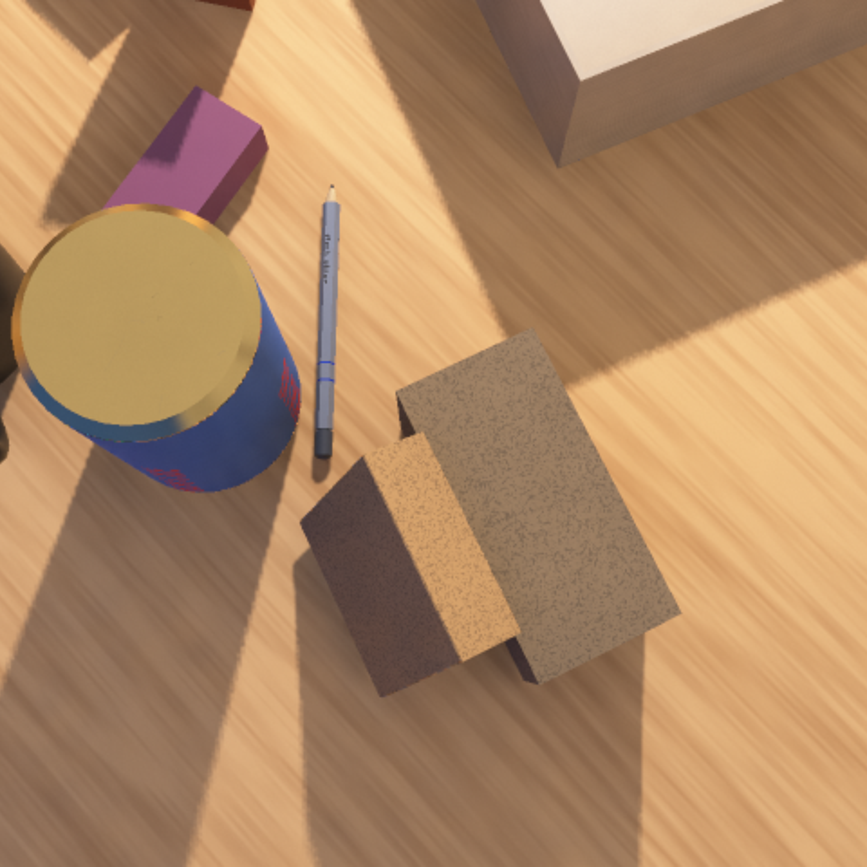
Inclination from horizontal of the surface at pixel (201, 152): 0°
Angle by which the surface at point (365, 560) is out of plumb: 25°
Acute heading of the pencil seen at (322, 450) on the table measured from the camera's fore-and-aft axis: 0°
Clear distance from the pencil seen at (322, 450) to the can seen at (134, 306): 6 mm
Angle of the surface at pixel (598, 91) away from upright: 0°
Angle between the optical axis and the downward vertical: 11°
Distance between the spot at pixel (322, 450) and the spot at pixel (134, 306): 115 mm
